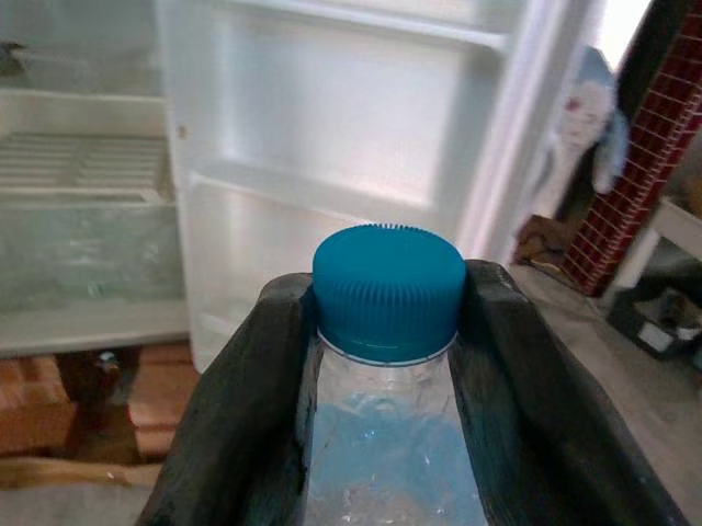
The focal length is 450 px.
The distance between the camera and the point at (623, 262) comes out to 1.40 m.
From where the picture was taken, the blue-capped bottle @ (386, 439) is about 0.10 m away.
The depth of the point at (233, 263) is 0.68 m.
